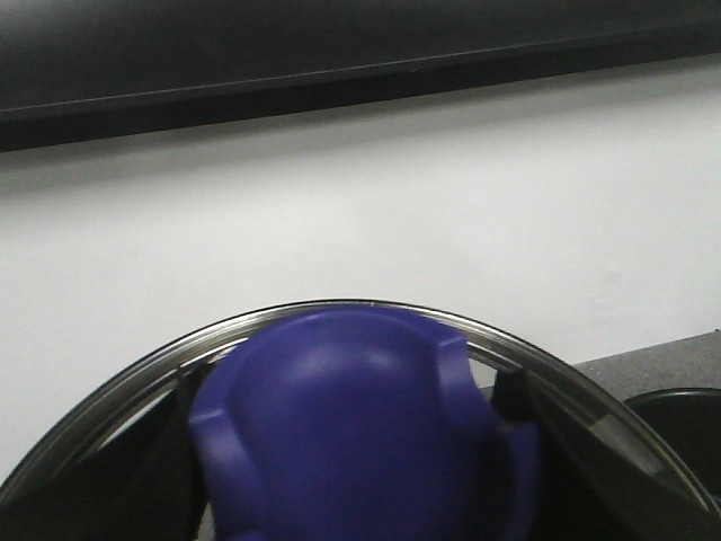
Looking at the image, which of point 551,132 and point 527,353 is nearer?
point 527,353

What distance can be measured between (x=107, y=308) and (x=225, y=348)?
0.281 m

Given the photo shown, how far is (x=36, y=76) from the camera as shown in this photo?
0.279m

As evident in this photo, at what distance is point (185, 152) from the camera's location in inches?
14.69

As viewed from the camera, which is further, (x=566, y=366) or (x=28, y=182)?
(x=28, y=182)

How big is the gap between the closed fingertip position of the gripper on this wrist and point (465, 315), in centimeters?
39.2

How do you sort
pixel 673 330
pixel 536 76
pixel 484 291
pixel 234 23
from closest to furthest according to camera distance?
1. pixel 234 23
2. pixel 536 76
3. pixel 484 291
4. pixel 673 330

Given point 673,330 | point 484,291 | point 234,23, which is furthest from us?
point 673,330

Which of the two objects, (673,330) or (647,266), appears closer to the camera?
(647,266)

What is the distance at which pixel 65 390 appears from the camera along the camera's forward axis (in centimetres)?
43.6

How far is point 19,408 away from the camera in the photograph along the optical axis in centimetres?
43.4

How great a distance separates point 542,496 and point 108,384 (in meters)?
0.123

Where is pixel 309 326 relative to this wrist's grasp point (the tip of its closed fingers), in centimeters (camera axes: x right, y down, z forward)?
(-1.1, -1.7, 0.0)

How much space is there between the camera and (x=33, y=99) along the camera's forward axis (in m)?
0.278

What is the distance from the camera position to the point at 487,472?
3.83 inches

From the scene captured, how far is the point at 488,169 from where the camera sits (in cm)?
43.3

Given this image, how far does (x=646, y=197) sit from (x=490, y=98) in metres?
0.179

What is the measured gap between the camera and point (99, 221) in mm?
380

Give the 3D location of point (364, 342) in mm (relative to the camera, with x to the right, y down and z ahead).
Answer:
(1, 20, 117)

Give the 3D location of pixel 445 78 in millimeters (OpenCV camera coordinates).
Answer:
(49, -99, 324)

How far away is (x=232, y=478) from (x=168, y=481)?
0.011 m

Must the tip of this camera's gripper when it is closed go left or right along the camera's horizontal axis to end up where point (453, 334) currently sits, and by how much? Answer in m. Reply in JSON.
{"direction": "right", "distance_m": 0.019}

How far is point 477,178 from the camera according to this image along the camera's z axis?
0.434m

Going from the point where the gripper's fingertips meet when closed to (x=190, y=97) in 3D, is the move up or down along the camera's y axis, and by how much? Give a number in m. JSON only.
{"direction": "up", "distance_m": 0.112}

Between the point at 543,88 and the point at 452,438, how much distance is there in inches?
14.42

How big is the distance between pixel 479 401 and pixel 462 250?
364 mm

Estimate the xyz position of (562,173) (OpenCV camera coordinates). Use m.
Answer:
(0.163, -0.061, 0.450)
